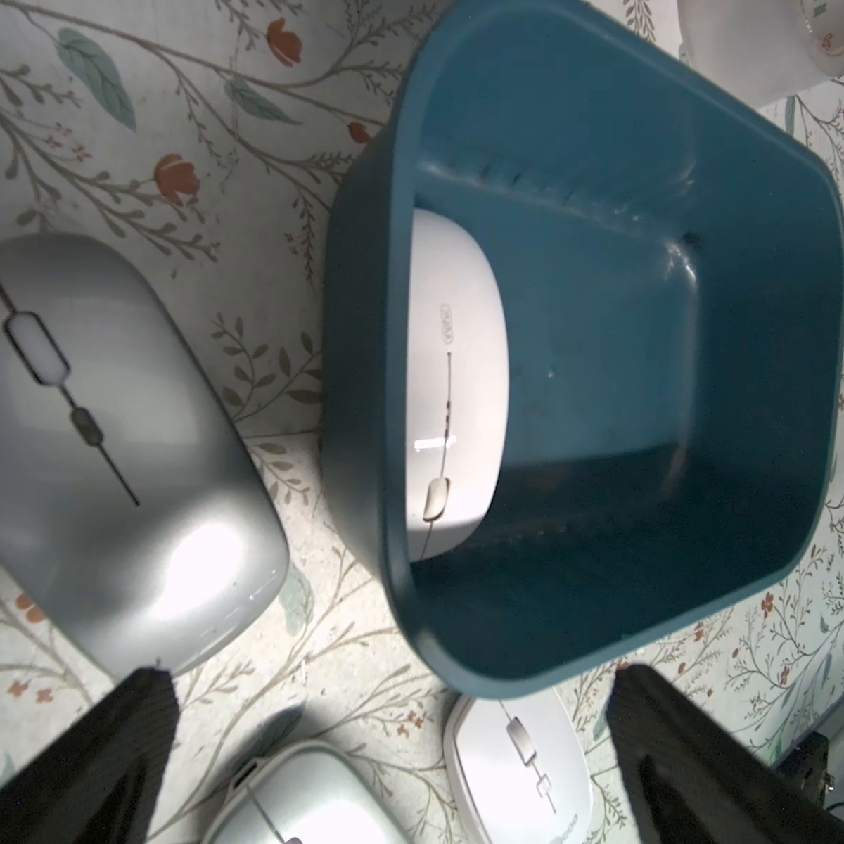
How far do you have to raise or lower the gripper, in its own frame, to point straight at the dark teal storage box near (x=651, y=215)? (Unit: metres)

For the arm to point straight at the dark teal storage box near (x=651, y=215), its up/down shift in the tool frame is 0.069 m up.

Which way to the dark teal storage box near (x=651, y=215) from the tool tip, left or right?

Looks like right.

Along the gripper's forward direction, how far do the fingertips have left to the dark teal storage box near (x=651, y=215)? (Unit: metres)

Approximately 0.178 m.

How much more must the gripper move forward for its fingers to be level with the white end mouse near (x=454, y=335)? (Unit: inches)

It's 2.9 in.

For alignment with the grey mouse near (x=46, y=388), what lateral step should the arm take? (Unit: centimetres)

Estimate: 7.2 cm left.

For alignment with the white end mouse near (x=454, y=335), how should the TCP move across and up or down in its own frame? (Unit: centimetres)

To center the white end mouse near (x=454, y=335) on the tool axis, the gripper moves 2.1 cm right and 4.6 cm up.

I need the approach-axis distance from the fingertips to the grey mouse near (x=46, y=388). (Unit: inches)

1.2 in more.

